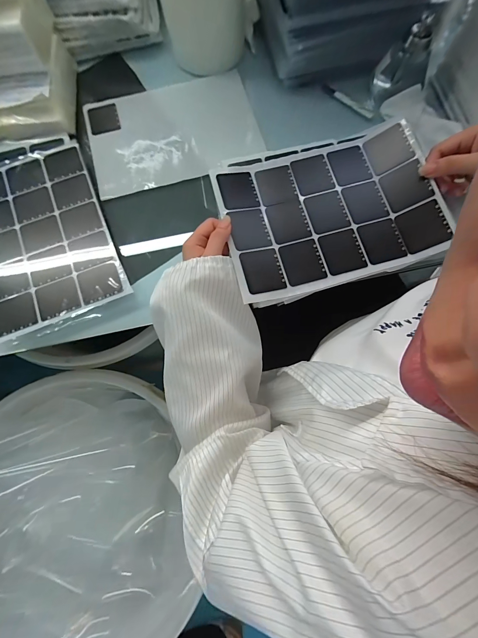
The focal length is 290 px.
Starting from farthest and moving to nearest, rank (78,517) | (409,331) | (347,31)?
1. (78,517)
2. (347,31)
3. (409,331)

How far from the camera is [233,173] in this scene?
1.286ft

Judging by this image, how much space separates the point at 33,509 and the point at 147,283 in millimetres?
505

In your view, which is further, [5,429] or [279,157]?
[5,429]

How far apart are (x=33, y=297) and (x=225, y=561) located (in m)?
0.386

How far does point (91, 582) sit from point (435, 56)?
111.7cm

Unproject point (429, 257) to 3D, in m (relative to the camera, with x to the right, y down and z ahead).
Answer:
(0.238, -0.077, 0.361)

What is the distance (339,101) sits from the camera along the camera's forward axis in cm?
47.8

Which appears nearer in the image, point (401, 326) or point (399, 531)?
point (399, 531)

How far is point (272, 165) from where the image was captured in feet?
1.312

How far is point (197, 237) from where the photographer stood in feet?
1.164

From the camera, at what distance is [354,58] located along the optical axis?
1.485 ft

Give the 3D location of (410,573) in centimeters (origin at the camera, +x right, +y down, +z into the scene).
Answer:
(7.8, 11.6, 13.2)

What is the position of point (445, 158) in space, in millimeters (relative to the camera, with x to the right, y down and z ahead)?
(244, -190, 343)

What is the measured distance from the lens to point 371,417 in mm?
203

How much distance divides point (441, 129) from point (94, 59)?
1.949 ft

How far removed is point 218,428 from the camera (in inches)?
12.99

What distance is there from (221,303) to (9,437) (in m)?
0.540

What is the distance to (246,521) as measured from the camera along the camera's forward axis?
0.222 metres

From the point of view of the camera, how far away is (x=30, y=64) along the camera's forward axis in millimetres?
415

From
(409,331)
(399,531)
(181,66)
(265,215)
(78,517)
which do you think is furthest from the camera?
(78,517)

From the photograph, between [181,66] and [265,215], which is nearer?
[265,215]

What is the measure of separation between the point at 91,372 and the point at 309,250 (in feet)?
1.625
